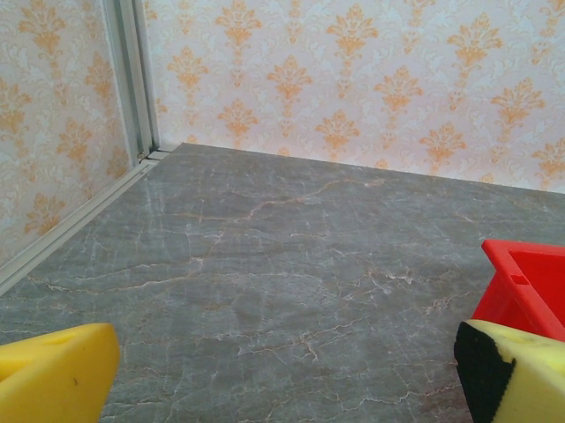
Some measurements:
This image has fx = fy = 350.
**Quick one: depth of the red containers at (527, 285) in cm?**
roughly 17.3 centimeters

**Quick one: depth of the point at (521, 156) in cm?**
roughly 45.2 centimeters

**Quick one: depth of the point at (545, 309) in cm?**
roughly 16.0 centimeters

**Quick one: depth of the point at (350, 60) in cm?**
roughly 43.5 centimeters

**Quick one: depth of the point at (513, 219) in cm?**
roughly 37.7 centimeters

